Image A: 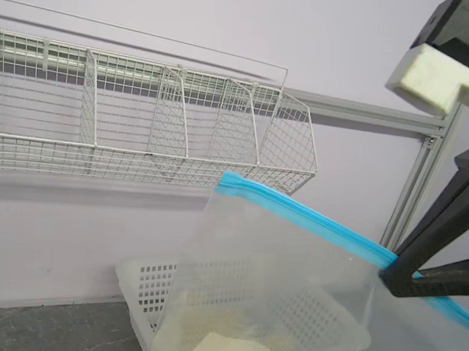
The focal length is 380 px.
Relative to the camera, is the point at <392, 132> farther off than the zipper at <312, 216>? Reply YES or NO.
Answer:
YES
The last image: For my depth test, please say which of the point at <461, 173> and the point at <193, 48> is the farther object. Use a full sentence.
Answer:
Of the point at <461, 173> and the point at <193, 48>, the more distant from the viewpoint is the point at <193, 48>.
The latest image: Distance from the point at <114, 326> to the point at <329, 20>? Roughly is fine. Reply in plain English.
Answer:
Straight-line distance, the point at <329, 20> to the point at <114, 326>: 601 mm.
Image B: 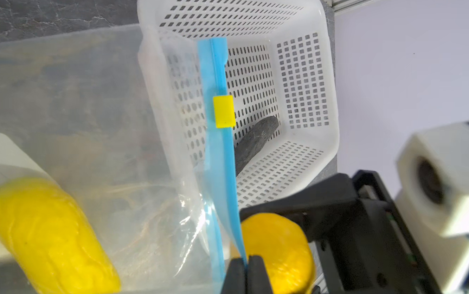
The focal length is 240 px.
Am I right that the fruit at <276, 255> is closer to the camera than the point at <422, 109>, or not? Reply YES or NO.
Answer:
YES
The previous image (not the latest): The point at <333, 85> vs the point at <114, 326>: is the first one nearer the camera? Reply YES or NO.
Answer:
NO
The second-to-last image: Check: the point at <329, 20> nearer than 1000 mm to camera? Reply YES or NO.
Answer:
YES
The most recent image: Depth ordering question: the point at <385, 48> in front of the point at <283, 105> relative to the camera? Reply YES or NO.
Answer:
NO
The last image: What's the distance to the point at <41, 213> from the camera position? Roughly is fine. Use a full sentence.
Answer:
Relative to the camera, the point at <41, 213> sits at a depth of 172 mm.
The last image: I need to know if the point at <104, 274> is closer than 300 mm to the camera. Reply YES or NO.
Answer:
YES
